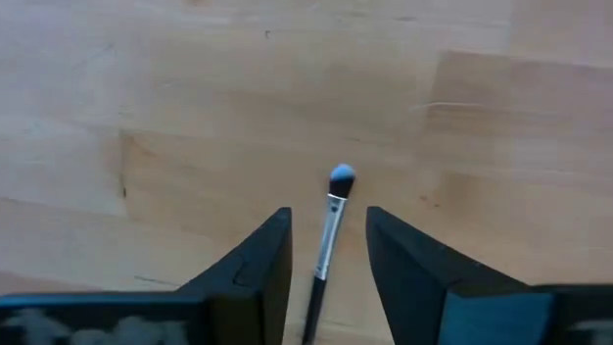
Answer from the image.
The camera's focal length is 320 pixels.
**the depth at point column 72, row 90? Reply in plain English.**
It's 13.3 centimeters away.

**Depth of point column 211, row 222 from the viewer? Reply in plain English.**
Estimated at 14.8 centimeters.

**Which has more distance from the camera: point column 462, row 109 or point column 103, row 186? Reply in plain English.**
Point column 103, row 186, it's more distant.

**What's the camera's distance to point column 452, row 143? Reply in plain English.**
Somewhere near 12.0 centimeters.

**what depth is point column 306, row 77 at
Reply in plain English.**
Depth: 11.9 centimeters.

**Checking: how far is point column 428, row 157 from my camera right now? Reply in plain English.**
The depth is 12.3 centimeters.

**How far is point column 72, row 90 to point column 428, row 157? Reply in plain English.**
Just about 15.0 centimeters.

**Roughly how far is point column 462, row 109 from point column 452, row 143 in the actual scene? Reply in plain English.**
Somewhere around 1.3 centimeters.

